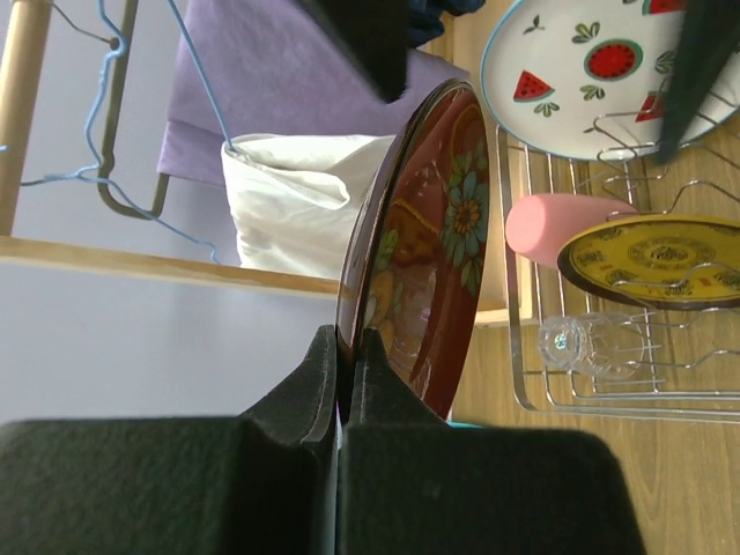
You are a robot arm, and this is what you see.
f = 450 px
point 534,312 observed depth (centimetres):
49.7
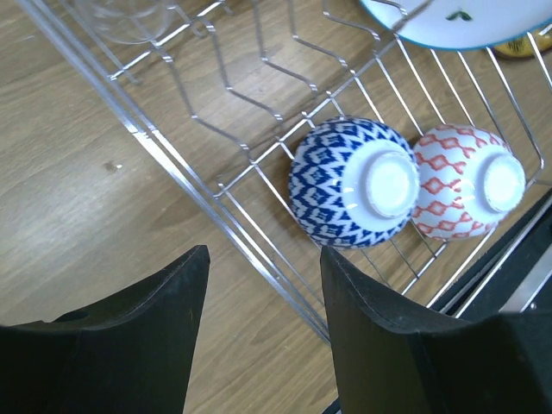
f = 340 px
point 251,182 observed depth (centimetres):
29.5
